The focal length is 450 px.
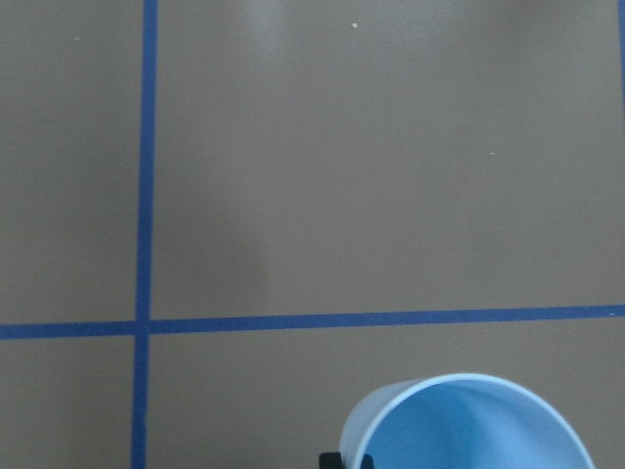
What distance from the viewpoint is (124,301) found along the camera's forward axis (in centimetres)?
31.9

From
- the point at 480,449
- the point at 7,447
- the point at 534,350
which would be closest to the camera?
the point at 480,449

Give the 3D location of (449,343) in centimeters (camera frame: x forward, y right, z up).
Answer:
(35.4, 10.7, -8.4)

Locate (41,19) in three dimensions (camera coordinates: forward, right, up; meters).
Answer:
(0.318, -0.191, 0.153)

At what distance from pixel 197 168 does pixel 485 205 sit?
0.226 metres

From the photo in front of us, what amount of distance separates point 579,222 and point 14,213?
0.432 metres

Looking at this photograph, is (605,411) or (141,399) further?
(605,411)

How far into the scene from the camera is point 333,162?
346 mm

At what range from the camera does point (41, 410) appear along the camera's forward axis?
30.8 cm

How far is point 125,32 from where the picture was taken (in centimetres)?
32.6

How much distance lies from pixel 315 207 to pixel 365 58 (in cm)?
12.4

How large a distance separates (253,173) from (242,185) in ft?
0.039

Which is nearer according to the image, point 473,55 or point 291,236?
point 291,236

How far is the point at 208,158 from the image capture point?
0.332m

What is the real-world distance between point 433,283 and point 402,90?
15.4 centimetres

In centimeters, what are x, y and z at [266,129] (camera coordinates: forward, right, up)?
(33.9, -3.5, 8.0)

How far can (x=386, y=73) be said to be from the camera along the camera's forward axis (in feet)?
1.163

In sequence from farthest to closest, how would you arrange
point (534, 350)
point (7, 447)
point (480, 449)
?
1. point (534, 350)
2. point (7, 447)
3. point (480, 449)

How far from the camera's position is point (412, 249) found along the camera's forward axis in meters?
0.352

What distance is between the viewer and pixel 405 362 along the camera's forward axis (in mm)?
348

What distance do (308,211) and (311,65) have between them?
111mm

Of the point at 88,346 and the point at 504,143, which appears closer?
the point at 88,346

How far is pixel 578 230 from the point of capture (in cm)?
37.5
